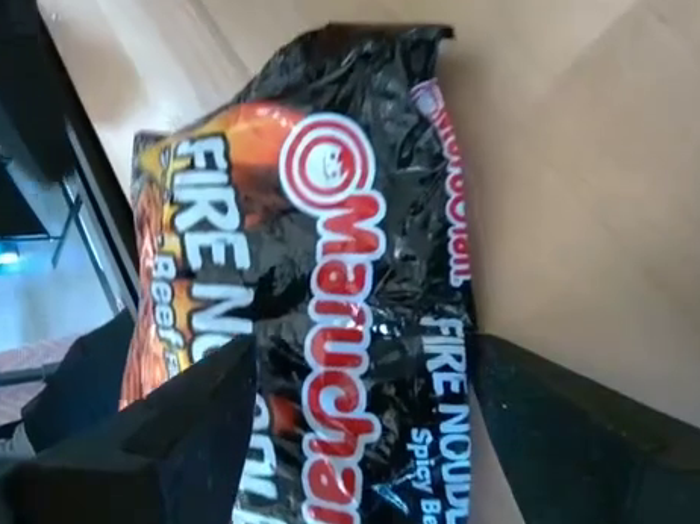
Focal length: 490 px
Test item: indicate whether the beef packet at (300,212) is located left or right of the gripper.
Should be left.

